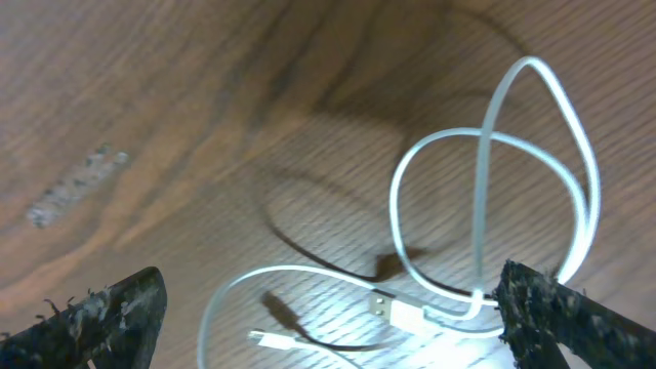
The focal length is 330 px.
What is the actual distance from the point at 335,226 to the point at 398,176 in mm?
41

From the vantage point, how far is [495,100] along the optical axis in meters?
0.157

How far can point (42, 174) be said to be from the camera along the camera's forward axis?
20.1cm

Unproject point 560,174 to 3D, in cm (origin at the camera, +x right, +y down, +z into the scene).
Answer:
(11.1, -0.4, 15.5)

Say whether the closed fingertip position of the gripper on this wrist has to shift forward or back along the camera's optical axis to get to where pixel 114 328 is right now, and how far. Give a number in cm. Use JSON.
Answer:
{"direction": "back", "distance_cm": 2.2}

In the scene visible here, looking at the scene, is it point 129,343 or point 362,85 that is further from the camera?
point 362,85

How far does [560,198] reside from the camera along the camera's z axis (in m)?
0.156

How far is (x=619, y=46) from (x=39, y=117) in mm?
306

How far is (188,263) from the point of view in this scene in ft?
0.629

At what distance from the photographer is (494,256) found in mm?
164

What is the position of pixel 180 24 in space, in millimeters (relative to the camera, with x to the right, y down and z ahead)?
(-77, -85, 177)

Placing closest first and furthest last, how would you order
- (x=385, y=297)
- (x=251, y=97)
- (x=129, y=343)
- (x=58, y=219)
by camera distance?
(x=129, y=343) < (x=385, y=297) < (x=251, y=97) < (x=58, y=219)

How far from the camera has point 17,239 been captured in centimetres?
20.9

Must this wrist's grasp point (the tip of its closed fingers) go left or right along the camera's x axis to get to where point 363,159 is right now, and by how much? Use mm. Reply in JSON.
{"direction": "right", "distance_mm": 20}

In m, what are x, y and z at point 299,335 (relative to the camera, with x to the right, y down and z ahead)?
(-0.014, 0.085, 0.186)

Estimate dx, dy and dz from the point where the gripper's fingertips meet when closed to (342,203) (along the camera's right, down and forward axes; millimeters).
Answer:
(9, -24, 79)

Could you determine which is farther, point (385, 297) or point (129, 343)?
point (385, 297)

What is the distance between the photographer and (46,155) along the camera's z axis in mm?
199

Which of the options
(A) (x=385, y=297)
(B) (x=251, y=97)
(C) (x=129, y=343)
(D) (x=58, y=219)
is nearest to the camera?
(C) (x=129, y=343)

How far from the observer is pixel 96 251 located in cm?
20.1

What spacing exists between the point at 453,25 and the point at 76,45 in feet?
0.672

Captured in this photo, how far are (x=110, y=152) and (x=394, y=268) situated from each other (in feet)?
0.568

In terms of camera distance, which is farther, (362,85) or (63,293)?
(63,293)

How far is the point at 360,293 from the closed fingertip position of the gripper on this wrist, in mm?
88

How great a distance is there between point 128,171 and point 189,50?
0.077 m

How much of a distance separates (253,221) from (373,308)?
0.077 m

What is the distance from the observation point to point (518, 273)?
88mm
